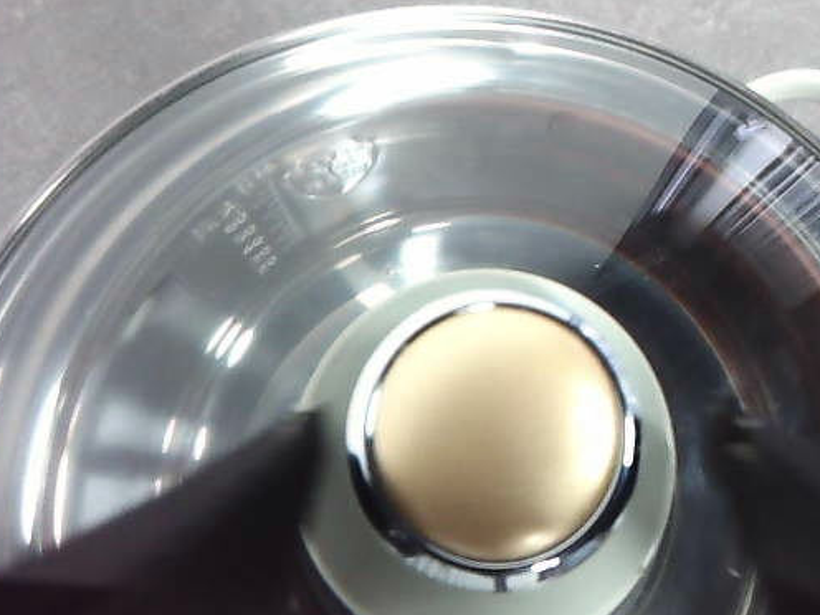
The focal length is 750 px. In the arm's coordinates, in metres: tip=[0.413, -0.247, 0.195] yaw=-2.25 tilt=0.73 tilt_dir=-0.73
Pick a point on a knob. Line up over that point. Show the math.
Knob: pixel (493, 432)
Going straight down, the gripper lands at: (517, 426)
Gap right in the image ≈ -0.005 m
Gap up in the image ≈ -0.002 m
Image right, in the arm's axes = (cos(yaw), sin(yaw)) = (cos(-2.25), sin(-2.25)) = (-0.628, -0.778)
Image up, in the arm's axes = (-sin(yaw), cos(yaw)) = (0.778, -0.628)
Move = gap right × image right + gap up × image up = -0.005 × (-0.628, -0.778) + (-0.002) × (0.778, -0.628) = (0.002, 0.005) m
Target = tip + move = (0.413, -0.247) + (0.002, 0.005) = (0.415, -0.242) m
Distance to move = √(0.002² + 0.005²) = 0.005 m
Lined up already (within 0.02 m)? 0.005 < 0.02, so yes
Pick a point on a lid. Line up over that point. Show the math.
Lid: pixel (471, 176)
Going straight down, the gripper lands at: (517, 426)
Gap right in the image ≈ -0.011 m
Gap up in the image ≈ 0.084 m
Image right, in the arm's axes = (cos(yaw), sin(yaw)) = (cos(-2.25), sin(-2.25)) = (-0.628, -0.778)
Image up, in the arm's axes = (-sin(yaw), cos(yaw)) = (0.778, -0.628)
Move = gap right × image right + gap up × image up = -0.011 × (-0.628, -0.778) + 0.084 × (0.778, -0.628) = (0.072, -0.044) m
Target = tip + move = (0.413, -0.247) + (0.072, -0.044) = (0.485, -0.291) m
Distance to move = √(0.072² + (-0.044)²) = 0.084 m
Lined up already (within 0.02 m)? 0.084 ≥ 0.02, so no
